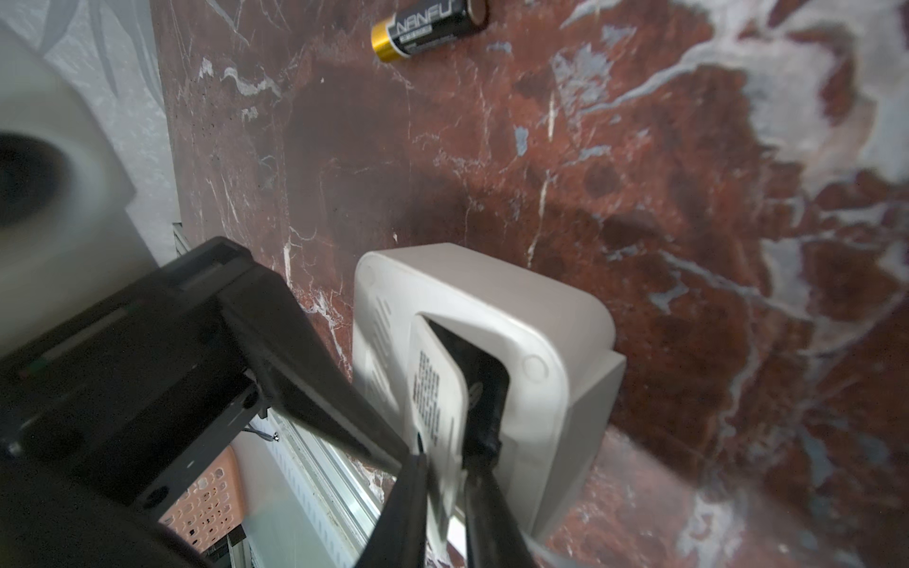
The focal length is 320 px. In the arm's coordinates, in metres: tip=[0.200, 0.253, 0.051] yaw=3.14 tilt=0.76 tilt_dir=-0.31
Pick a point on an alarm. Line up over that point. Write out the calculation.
Alarm: pixel (491, 304)
Where the gripper would land: (523, 399)
Offset right in the image ≈ 0.008 m (as if seen from straight overhead; perspective puts the point's pixel left of the landing spot)
Offset up in the image ≈ 0.047 m
Image right, in the arm's axes = (cos(yaw), sin(yaw)) = (cos(3.14), sin(3.14)) = (-1.000, 0.002)
Image up, in the arm's axes = (-sin(yaw), cos(yaw)) = (-0.002, -1.000)
Move = offset right · image right + offset up · image up = 0.008 · (-1.000, 0.002) + 0.047 · (-0.002, -1.000) = (-0.008, -0.047) m
New position = tip + move = (0.200, 0.253) + (-0.008, -0.047) = (0.192, 0.206) m
Distance to move = √((-0.008)² + (-0.047)²) = 0.048 m
Lined up before moving (within 0.02 m)? 0.048 ≥ 0.02, so no
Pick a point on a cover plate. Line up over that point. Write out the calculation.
Cover plate: pixel (436, 393)
Where the gripper would land: (523, 399)
Offset right in the image ≈ -0.001 m
Offset up in the image ≈ 0.024 m
Image right, in the arm's axes = (cos(yaw), sin(yaw)) = (cos(3.14), sin(3.14)) = (-1.000, 0.002)
Image up, in the arm's axes = (-sin(yaw), cos(yaw)) = (-0.002, -1.000)
Move = offset right · image right + offset up · image up = -0.001 · (-1.000, 0.002) + 0.024 · (-0.002, -1.000) = (0.001, -0.024) m
New position = tip + move = (0.200, 0.253) + (0.001, -0.024) = (0.201, 0.229) m
Distance to move = √(0.001² + (-0.024)²) = 0.024 m
Lined up before moving (within 0.02 m)? 0.024 ≥ 0.02, so no
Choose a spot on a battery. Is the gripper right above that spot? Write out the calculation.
Battery: pixel (427, 29)
Where the gripper would land: (523, 399)
Offset right in the image ≈ -0.038 m
Offset up in the image ≈ 0.126 m
Image right, in the arm's axes = (cos(yaw), sin(yaw)) = (cos(3.14), sin(3.14)) = (-1.000, 0.002)
Image up, in the arm's axes = (-sin(yaw), cos(yaw)) = (-0.002, -1.000)
Move = offset right · image right + offset up · image up = -0.038 · (-1.000, 0.002) + 0.126 · (-0.002, -1.000) = (0.038, -0.126) m
New position = tip + move = (0.200, 0.253) + (0.038, -0.126) = (0.238, 0.127) m
Distance to move = √(0.038² + (-0.126)²) = 0.132 m
Lined up (within 0.02 m)? 0.132 ≥ 0.02, so no
